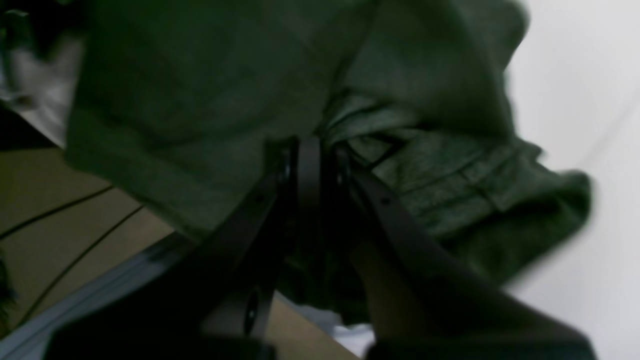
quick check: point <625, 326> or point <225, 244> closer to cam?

point <225, 244>

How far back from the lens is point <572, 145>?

17.5 cm

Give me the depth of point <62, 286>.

128.5 cm

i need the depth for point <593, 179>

17.8 cm

